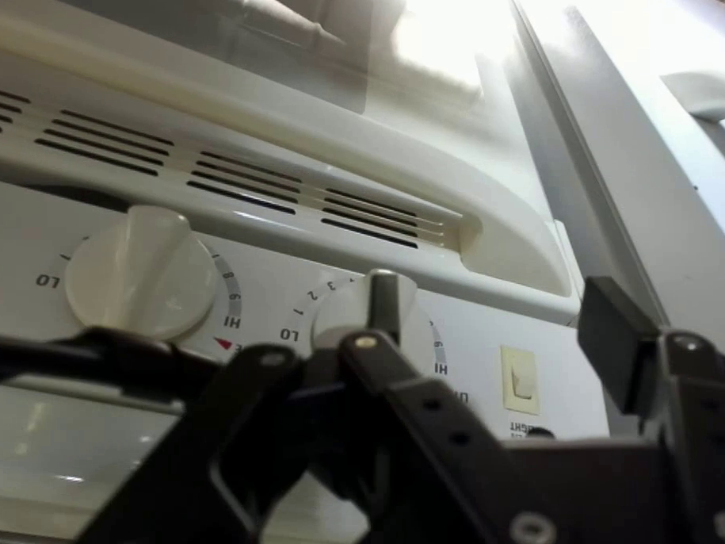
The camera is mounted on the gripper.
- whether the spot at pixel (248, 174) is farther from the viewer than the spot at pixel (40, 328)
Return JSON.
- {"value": true}
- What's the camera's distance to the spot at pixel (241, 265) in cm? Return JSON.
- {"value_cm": 24.2}
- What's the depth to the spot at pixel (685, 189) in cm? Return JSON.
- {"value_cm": 30.3}
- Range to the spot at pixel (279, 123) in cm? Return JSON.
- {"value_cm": 27.5}
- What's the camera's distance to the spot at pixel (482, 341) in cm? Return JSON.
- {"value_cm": 26.3}
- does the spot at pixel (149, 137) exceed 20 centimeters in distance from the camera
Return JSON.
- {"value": true}
